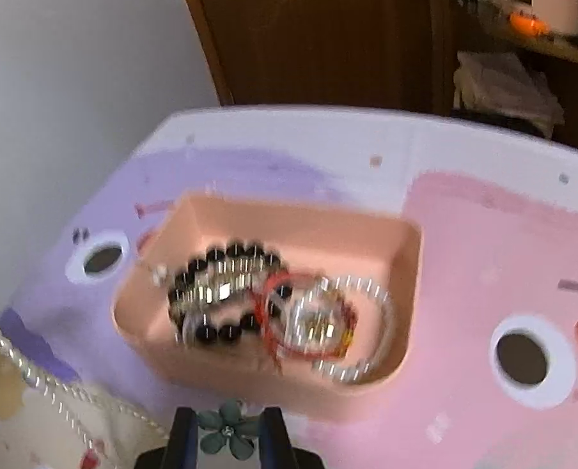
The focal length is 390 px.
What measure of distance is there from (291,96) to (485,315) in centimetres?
141.4

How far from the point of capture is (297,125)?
456 millimetres

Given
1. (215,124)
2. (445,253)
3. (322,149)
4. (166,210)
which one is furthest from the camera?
(215,124)

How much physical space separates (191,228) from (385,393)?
19.3 centimetres

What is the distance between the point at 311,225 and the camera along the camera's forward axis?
27.8cm

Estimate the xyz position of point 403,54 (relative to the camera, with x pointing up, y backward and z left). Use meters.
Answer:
(0.652, -1.254, -0.418)

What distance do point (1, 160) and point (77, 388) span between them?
72.0cm

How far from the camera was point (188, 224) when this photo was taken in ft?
0.979

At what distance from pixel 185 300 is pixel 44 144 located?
2.674ft

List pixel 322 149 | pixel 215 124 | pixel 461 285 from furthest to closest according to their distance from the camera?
pixel 215 124, pixel 322 149, pixel 461 285

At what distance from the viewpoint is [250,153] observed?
1.387ft

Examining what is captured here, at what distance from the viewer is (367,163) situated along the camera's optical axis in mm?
381

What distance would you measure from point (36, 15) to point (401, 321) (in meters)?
1.014

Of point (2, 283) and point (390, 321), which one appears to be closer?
point (390, 321)

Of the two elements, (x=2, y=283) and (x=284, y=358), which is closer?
(x=284, y=358)

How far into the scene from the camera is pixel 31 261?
31.09 inches

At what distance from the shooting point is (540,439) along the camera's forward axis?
0.171 m

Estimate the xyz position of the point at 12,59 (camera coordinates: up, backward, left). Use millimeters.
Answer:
(446, -668, 591)

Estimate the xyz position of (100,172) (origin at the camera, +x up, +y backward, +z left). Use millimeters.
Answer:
(194, -998, 515)

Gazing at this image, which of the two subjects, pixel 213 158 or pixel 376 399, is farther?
pixel 213 158

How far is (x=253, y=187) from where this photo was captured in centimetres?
37.2

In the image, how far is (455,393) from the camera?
0.202 meters

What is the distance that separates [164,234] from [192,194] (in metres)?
0.041
